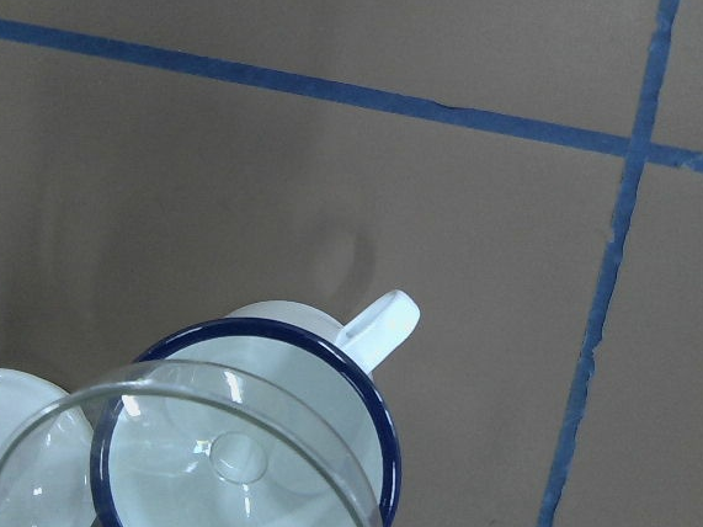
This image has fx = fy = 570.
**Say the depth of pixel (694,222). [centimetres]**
28.9 cm

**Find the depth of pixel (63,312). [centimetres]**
29.4 cm

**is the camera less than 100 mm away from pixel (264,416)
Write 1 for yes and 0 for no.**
0

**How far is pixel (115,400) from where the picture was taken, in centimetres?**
20.7 cm

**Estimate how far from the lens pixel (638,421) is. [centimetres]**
29.8 cm

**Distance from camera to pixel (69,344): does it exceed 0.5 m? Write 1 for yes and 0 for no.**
0

